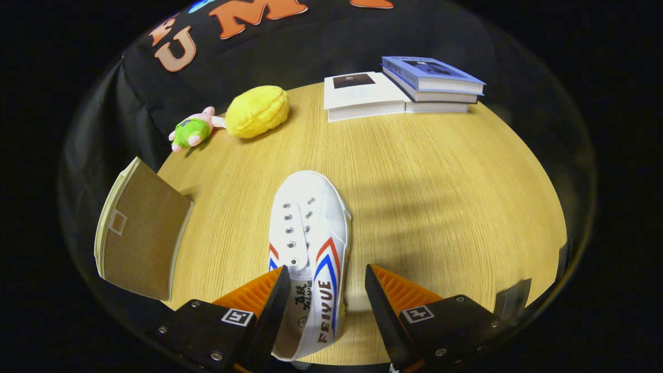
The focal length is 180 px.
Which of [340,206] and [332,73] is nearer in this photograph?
[340,206]

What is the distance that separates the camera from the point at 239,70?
57.3 cm

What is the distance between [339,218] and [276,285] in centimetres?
9.9

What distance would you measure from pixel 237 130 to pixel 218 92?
0.593 metres

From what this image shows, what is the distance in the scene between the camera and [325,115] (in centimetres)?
39.8

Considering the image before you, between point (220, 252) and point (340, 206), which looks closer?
point (340, 206)

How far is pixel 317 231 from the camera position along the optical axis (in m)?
0.171

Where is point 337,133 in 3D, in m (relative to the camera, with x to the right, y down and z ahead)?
(0.012, -0.117, 0.343)

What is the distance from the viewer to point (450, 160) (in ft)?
0.793

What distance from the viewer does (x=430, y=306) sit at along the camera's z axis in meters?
0.064

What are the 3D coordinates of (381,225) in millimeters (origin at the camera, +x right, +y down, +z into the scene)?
(59, 53, 207)

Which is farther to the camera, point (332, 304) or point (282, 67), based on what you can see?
point (282, 67)

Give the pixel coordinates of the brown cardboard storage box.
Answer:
(138, 238)

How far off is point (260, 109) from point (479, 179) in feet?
1.391

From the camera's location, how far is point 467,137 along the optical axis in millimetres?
264

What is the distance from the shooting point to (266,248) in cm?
22.3

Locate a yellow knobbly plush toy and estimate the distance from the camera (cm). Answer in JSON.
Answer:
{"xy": [257, 111], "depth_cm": 33.5}

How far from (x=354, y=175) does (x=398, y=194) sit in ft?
0.236

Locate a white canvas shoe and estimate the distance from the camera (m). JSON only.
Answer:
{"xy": [310, 249], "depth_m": 0.163}

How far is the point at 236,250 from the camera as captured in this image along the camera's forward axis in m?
0.231
